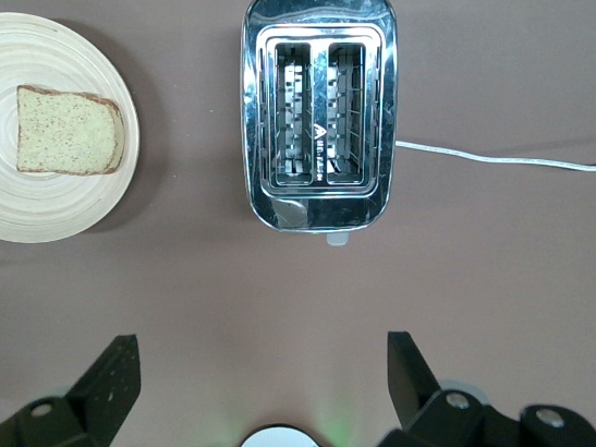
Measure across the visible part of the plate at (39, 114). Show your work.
Real size ≈ 30.2 cm
Opposite edges: (39, 17), (39, 241)
Apparent size = 241 − 17 = 224 px
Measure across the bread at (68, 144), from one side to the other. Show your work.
Real size ≈ 11.0 cm
Opposite edges: (67, 173), (72, 92)
Apparent size = √((72 − 67)² + (173 − 92)²) = 81 px
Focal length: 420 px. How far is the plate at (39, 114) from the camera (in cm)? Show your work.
Distance = focal length × real size ÷ apparent size = 420 × 30.2 ÷ 224 = 56.6 cm
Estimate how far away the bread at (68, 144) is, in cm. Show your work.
Distance = focal length × real size ÷ apparent size = 420 × 11.0 ÷ 81 = 57.0 cm
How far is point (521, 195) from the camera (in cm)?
62.4
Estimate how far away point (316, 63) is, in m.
0.41
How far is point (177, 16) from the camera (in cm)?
56.8
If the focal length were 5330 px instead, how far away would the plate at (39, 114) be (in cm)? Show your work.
Distance = focal length × real size ÷ apparent size = 5330 × 30.2 ÷ 224 = 718.6 cm
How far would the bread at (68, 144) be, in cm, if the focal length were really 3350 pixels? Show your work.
Distance = focal length × real size ÷ apparent size = 3350 × 11.0 ÷ 81 = 454.9 cm
